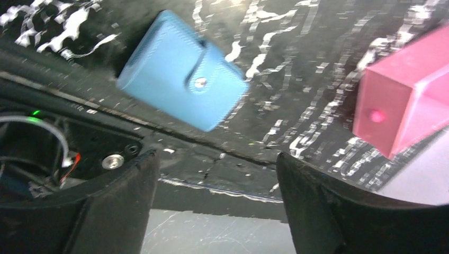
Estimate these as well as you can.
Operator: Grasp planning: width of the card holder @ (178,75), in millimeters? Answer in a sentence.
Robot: The true width of the card holder @ (178,75) is 107 millimeters.
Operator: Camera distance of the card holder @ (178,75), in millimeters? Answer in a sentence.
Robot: The card holder @ (178,75) is at a depth of 198 millimeters.
